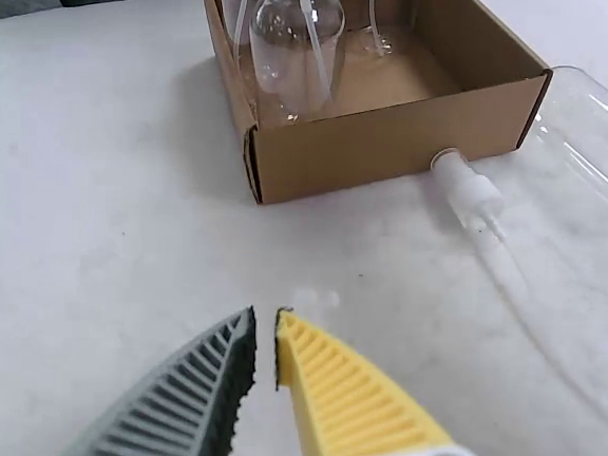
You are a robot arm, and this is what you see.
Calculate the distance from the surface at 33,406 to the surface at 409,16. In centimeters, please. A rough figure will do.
~35 centimeters

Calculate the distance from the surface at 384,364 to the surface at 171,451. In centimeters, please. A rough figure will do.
~13 centimeters

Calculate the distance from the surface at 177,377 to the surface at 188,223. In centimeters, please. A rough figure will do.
~16 centimeters

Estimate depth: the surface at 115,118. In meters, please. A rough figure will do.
Its depth is about 0.31 meters.

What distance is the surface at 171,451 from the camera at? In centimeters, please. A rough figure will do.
Somewhere near 8 centimeters.

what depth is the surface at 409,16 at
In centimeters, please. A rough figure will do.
Approximately 36 centimeters.

